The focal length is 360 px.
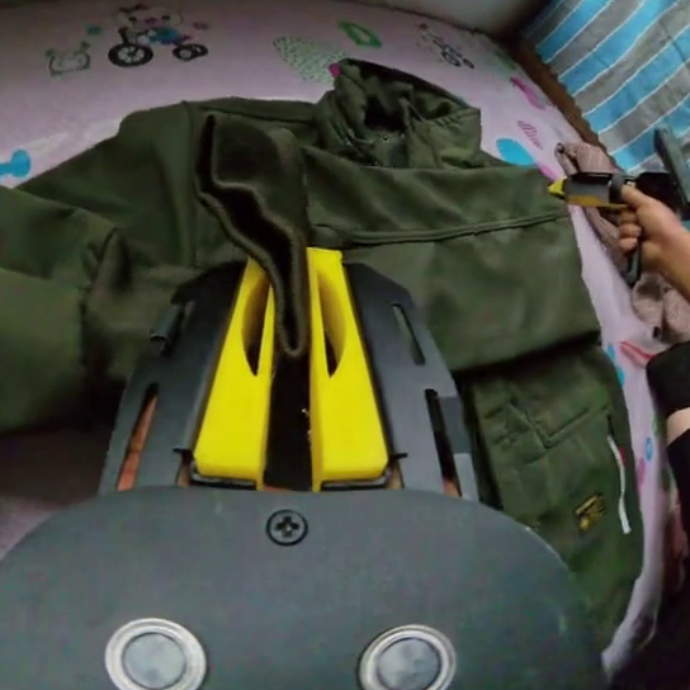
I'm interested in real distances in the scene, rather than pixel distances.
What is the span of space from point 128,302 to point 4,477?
0.156 meters

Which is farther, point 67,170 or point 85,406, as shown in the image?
point 67,170

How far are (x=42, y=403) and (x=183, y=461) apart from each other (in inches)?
4.96

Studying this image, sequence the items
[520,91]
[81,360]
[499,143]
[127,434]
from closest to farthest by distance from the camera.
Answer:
[127,434] < [81,360] < [499,143] < [520,91]

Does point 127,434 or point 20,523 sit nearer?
point 127,434

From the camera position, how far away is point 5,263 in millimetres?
129

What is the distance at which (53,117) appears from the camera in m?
0.204

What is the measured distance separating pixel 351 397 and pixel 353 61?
0.390 metres

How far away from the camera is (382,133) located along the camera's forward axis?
34.7cm

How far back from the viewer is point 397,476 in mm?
73

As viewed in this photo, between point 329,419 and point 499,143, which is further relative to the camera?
point 499,143

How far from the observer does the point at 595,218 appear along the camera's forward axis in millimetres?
587

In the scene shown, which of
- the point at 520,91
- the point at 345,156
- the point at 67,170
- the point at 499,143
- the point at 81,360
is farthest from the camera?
the point at 520,91

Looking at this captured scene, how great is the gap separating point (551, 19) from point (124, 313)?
1.353m

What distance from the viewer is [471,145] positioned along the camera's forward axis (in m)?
0.352

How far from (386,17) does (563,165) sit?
19.79 inches

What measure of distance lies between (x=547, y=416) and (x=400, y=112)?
1.240 feet

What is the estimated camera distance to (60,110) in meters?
0.208

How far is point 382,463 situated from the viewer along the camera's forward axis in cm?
7.2

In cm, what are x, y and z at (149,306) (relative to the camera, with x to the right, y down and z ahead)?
(-10.6, -1.8, 17.3)

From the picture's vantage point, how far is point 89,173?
0.203 meters

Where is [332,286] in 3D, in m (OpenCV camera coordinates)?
(-0.003, -0.017, 0.104)

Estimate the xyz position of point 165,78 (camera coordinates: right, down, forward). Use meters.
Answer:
(-0.184, -0.276, 0.269)
